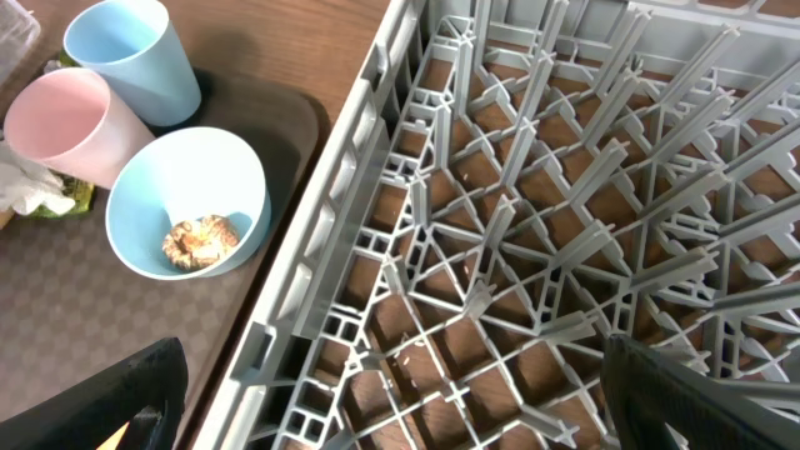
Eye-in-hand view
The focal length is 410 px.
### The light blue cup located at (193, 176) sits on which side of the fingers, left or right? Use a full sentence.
To grasp the light blue cup located at (193, 176), the jaws have to slide left.

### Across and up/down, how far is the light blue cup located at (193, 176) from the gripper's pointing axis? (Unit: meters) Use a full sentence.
The alignment correction needed for the light blue cup located at (193, 176) in the gripper frame is 0.167 meters to the left and 0.032 meters down.

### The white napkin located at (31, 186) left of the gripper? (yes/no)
yes

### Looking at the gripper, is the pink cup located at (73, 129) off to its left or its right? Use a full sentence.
The lateral correction needed for the pink cup located at (73, 129) is to the left.

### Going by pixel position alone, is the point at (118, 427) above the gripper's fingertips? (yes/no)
No.

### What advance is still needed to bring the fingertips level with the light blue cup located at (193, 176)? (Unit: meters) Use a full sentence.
For the fingertips to be even with the light blue cup located at (193, 176), the arm must advance 0.243 meters.

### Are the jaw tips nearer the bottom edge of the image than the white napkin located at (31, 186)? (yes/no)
Yes.

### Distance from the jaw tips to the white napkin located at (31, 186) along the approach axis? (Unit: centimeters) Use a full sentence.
Projected onto the approach axis, the distance from the fingertips to the white napkin located at (31, 186) comes to 24.0 centimeters.

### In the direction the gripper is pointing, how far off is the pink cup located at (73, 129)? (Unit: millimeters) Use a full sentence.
The approach-axis offset between the TCP and the pink cup located at (73, 129) is 229 millimeters.

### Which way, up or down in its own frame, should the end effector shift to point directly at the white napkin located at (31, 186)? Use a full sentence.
In the tool frame, the vertical direction toward the white napkin located at (31, 186) is down.

